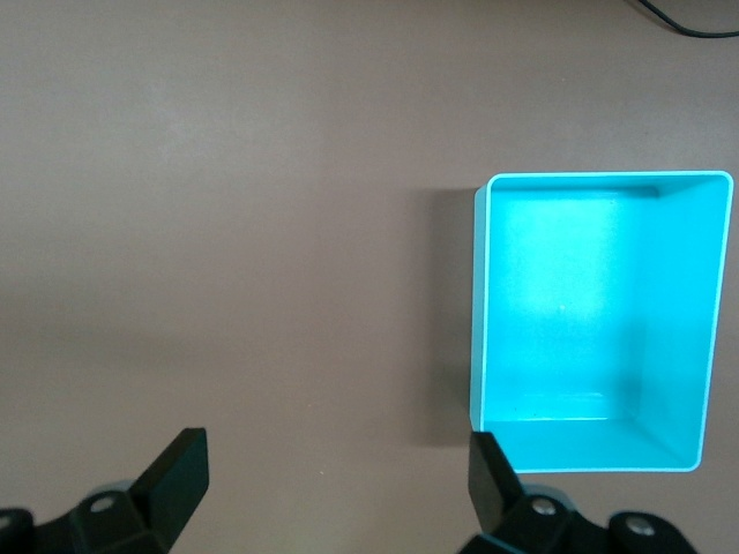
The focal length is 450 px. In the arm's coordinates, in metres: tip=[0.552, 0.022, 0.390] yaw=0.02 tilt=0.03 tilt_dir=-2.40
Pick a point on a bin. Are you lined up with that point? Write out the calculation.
Bin: pixel (478, 312)
Going straight down, the gripper lands at: (368, 283)
Offset right in the picture ≈ 0.125 m
Offset up in the picture ≈ -0.025 m
Picture right, in the arm's axes = (cos(yaw), sin(yaw)) = (cos(0.02), sin(0.02)) = (1.000, 0.020)
Picture up, in the arm's axes = (-sin(yaw), cos(yaw)) = (-0.020, 1.000)
Move = offset right × picture right + offset up × picture up = 0.125 × (1.000, 0.020) + (-0.025) × (-0.020, 1.000) = (0.126, -0.023) m
Goal = tip + move = (0.552, 0.022) + (0.126, -0.023) = (0.678, -0.001) m
Distance to move = √(0.126² + (-0.023)²) = 0.128 m
Lined up (within 0.02 m)? 0.128 ≥ 0.02, so no
